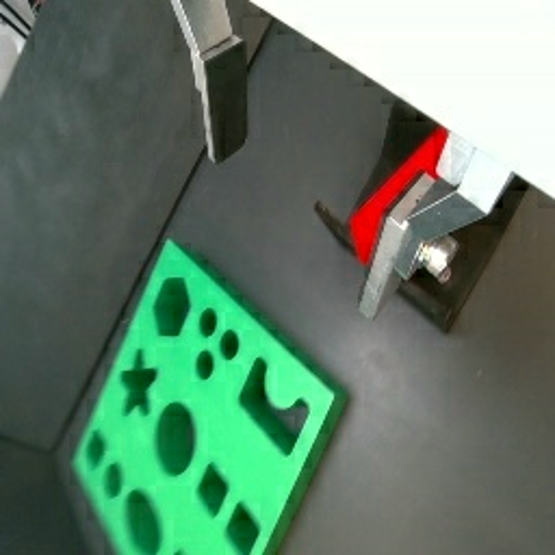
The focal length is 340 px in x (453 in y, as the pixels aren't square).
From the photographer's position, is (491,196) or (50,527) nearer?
(491,196)

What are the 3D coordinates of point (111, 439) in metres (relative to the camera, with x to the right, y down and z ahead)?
(-0.178, 0.133, 0.377)

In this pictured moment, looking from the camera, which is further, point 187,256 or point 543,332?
point 187,256

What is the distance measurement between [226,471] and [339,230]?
7.48 inches

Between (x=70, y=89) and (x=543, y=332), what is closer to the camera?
(x=543, y=332)

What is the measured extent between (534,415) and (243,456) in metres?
0.233

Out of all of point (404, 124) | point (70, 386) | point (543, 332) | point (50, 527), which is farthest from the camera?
point (70, 386)

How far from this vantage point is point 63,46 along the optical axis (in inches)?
15.15

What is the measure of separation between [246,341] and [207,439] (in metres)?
0.079

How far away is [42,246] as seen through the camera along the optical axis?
1.390ft

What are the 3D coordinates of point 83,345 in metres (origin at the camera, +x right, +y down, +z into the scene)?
(-0.257, 0.068, 0.462)

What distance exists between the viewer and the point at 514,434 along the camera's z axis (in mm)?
259

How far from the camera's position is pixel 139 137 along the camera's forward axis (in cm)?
42.2

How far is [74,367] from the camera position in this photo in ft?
1.528

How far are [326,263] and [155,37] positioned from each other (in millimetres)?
288

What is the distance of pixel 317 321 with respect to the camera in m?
0.345

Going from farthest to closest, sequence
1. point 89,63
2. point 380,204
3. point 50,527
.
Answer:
point 50,527, point 89,63, point 380,204

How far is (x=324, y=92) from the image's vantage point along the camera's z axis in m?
0.385

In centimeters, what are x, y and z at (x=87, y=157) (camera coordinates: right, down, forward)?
(-22.5, -11.3, 41.4)

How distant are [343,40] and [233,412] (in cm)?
27.4

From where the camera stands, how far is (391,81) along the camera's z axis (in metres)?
0.078

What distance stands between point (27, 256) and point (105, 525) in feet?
0.894

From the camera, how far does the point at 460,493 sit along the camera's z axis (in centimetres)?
26.8
